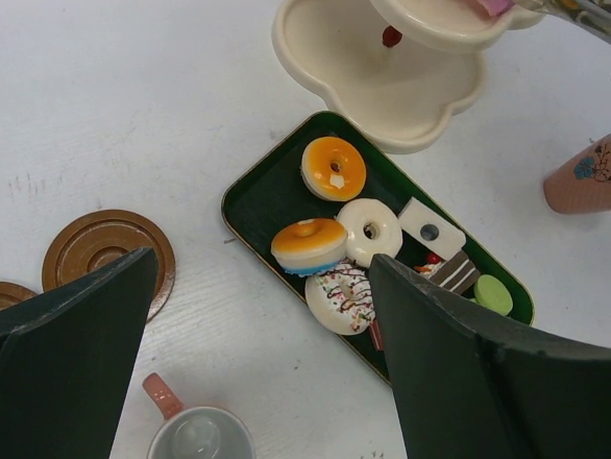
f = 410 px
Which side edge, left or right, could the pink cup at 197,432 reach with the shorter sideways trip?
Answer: left
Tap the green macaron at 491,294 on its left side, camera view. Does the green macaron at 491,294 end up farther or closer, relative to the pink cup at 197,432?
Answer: farther
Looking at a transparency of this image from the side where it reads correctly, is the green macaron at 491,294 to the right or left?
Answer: right
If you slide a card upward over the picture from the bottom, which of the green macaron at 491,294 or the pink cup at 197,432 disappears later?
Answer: the green macaron
